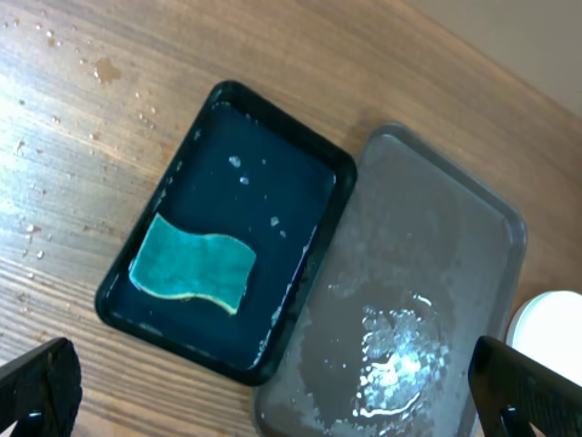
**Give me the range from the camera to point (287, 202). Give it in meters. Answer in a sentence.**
In this image, the depth of point (287, 202) is roughly 0.451m.

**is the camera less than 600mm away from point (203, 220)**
yes

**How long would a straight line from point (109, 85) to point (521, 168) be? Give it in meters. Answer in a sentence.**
distance from point (109, 85) to point (521, 168) is roughly 0.580m

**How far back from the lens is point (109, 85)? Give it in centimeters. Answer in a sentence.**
Along the camera's viewing axis, point (109, 85) is 39.7cm out.

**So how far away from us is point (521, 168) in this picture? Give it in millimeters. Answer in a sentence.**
The camera is separated from point (521, 168) by 608mm.

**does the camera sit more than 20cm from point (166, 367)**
yes

